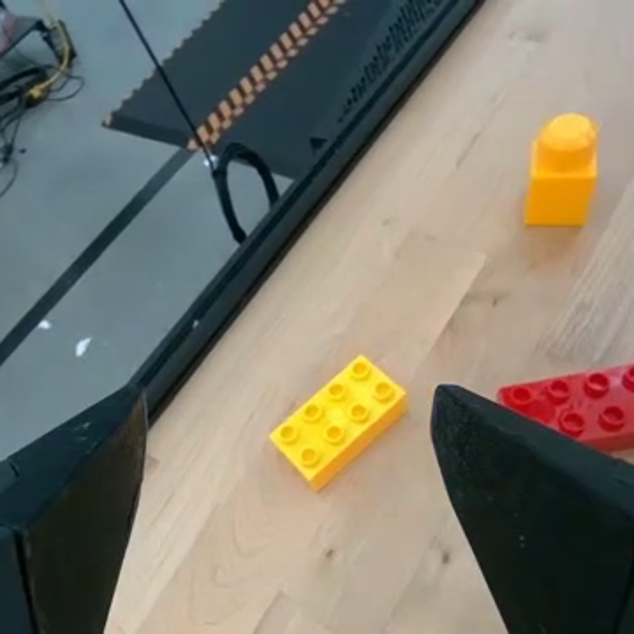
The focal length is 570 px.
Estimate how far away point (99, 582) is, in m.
0.083
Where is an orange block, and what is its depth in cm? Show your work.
Pixel: (560, 171)
Edges: (560, 115), (560, 226)
Size in the image = 226 − 115 = 111 px
Actual size ≈ 6.1 cm
Depth = focal length × actual size ÷ size in the image = 570 × 6.1 ÷ 111 = 31.3 cm
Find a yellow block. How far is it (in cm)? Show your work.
Pixel: (337, 420)
Edges: (291, 464), (390, 377)
Size in the image = √((390 − 291)² + (464 − 377)²) = 132 px
Actual size ≈ 6.5 cm
Depth = focal length × actual size ÷ size in the image = 570 × 6.5 ÷ 132 = 28.1 cm
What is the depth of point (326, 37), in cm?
192.6
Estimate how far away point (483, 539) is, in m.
0.088
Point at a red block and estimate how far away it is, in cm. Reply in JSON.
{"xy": [592, 405], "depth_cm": 24.6}
